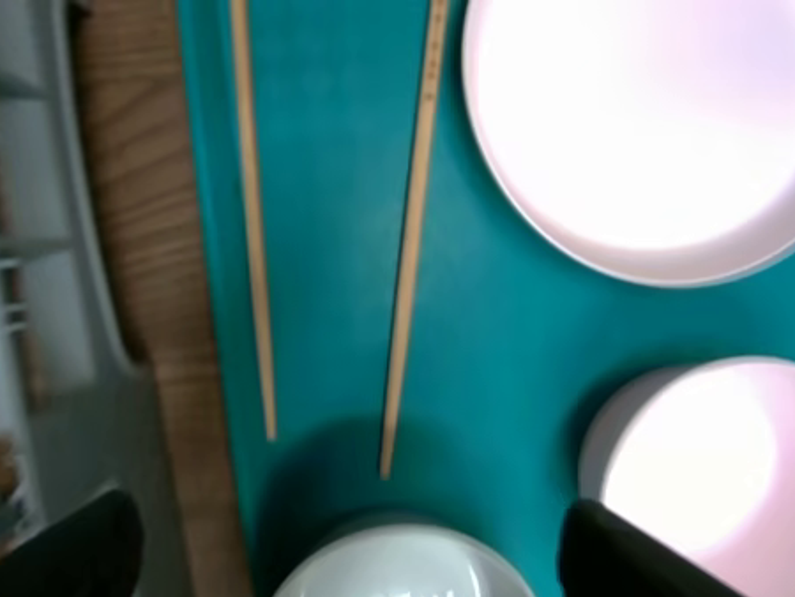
**How far should I advance the hand so its fingertips are level with the teal tray near (537, 332) in centimetres?**
16.4

**how far left-right is the thin wooden chopstick near (396, 371) relative to the hand
(Unit: centimetres)**
2.0 right

**Distance of the grey dish rack near (52, 391) from the gripper fingertips in centimetres?**
12.8

**You're trying to reach the teal tray near (537, 332). Move left or right?**
right

**Question for the scene: gripper goes 7 centimetres ahead in its facing direction — is the thin wooden chopstick near (396, 371) still beyond it? (yes/no)**
yes

